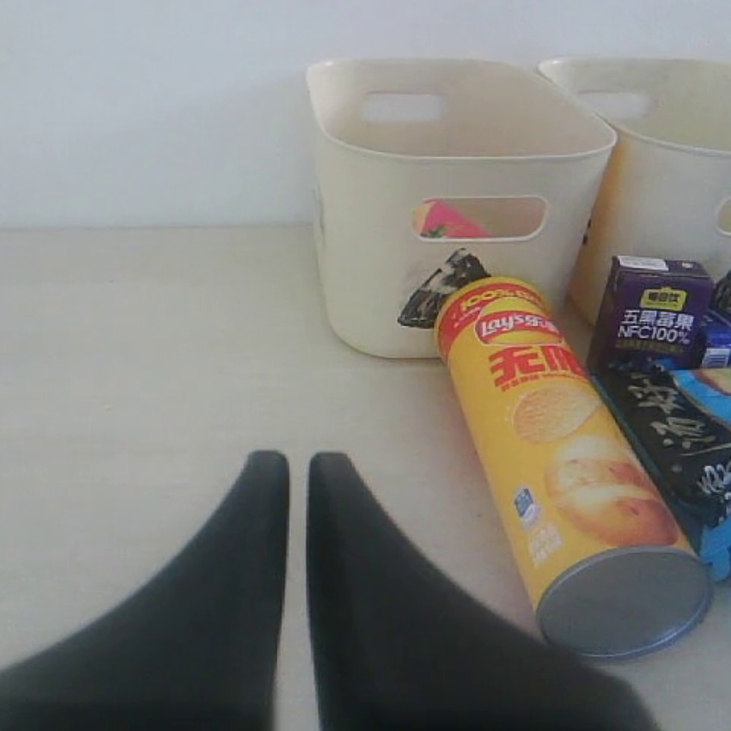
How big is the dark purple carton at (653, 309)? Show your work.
Real size ≈ 6.8 cm
Edges: (638, 371), (666, 259)
Size in pixels = sqrt((666 - 638)^2 + (371 - 259)^2) = 115 px
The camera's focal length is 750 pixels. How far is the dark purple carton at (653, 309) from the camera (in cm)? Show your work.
Distance from the camera = focal length * real size / size in pixels = 750 * 6.8 / 115 = 44.3 cm
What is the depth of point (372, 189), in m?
0.425
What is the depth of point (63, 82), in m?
0.601
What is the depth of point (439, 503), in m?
0.387
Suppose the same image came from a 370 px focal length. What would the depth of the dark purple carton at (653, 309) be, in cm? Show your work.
Distance from the camera = focal length * real size / size in pixels = 370 * 6.8 / 115 = 21.9 cm
